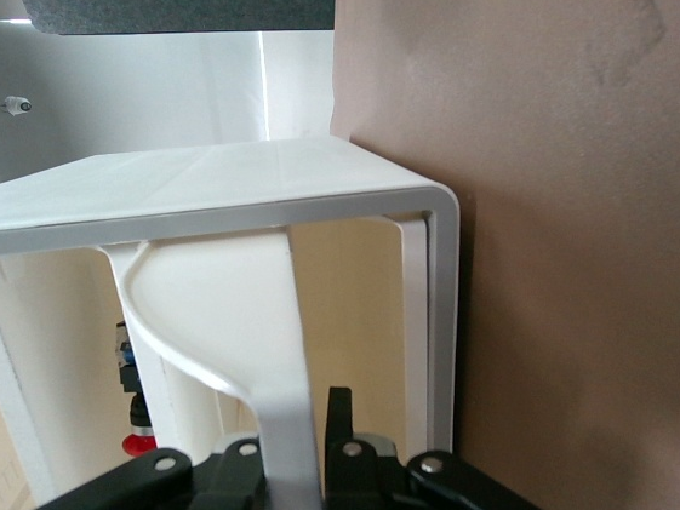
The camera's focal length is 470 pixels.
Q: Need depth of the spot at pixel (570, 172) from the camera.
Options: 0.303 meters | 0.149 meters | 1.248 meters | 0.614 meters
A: 0.149 meters
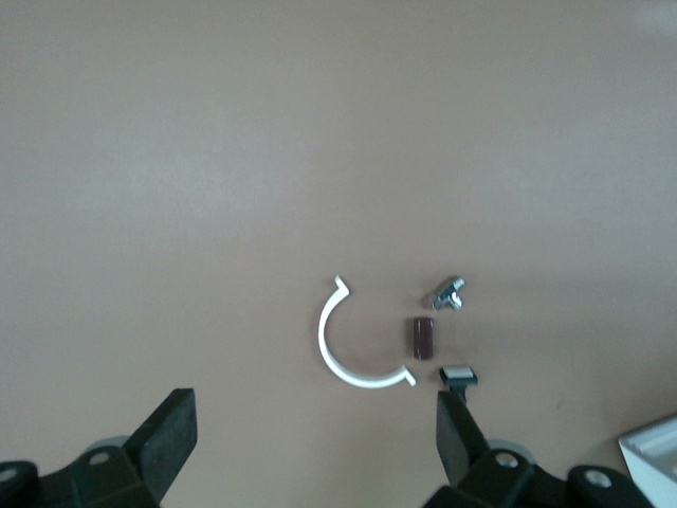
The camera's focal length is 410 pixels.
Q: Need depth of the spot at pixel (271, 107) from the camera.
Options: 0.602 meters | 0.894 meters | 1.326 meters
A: 0.602 meters
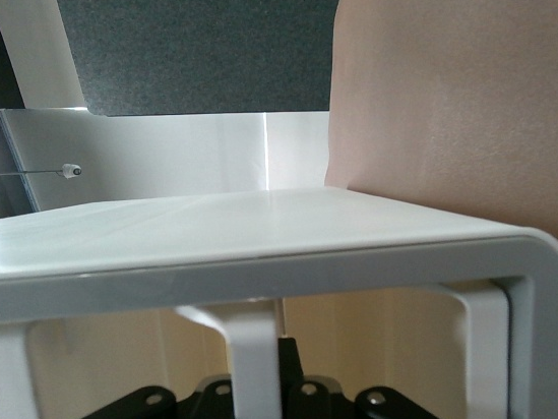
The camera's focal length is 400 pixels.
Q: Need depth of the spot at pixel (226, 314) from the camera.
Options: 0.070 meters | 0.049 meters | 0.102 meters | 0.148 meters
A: 0.102 meters
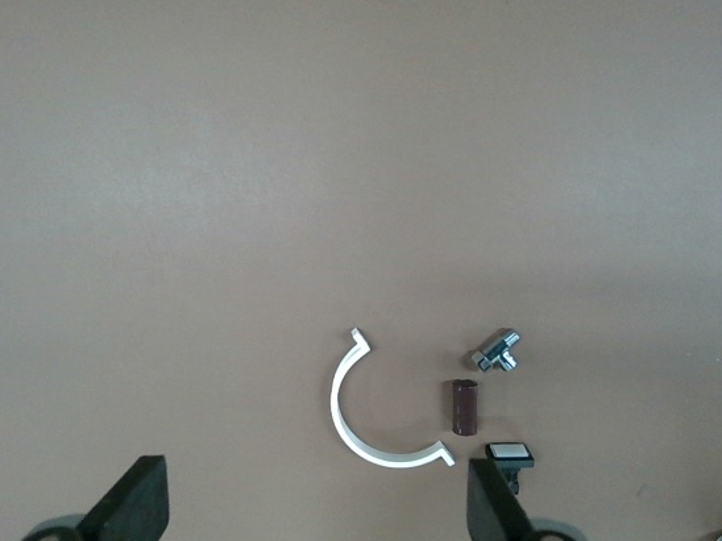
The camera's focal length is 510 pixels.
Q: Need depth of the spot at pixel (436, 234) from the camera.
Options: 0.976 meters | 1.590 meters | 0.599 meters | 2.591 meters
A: 0.599 meters
